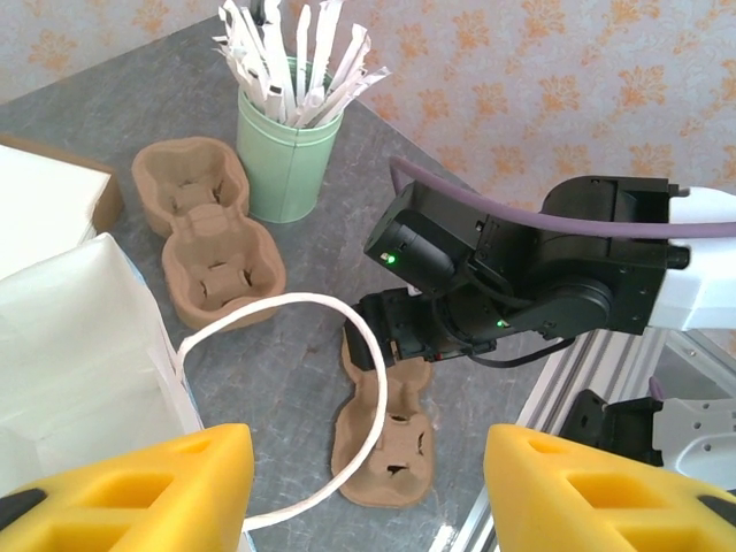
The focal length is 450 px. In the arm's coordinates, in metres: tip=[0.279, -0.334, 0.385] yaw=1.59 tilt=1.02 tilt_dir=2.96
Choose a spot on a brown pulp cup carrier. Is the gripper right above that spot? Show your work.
Brown pulp cup carrier: at (221, 259)
Going straight down, the gripper lands at: (243, 520)
Gap right in the picture ≈ -0.056 m
Gap up in the picture ≈ 0.236 m
Picture right, in the arm's axes = (cos(yaw), sin(yaw)) = (cos(1.59), sin(1.59)) = (-0.019, 1.000)
Picture up, in the arm's axes = (-sin(yaw), cos(yaw)) = (-1.000, -0.019)
Move = gap right × picture right + gap up × picture up = -0.056 × (-0.019, 1.000) + 0.236 × (-1.000, -0.019) = (-0.235, -0.060) m
Target = tip + move = (0.279, -0.334) + (-0.235, -0.060) = (0.044, -0.394) m
Distance to move = √((-0.235)² + (-0.060)²) = 0.243 m
Lined up (within 0.02 m)? 0.243 ≥ 0.02, so no
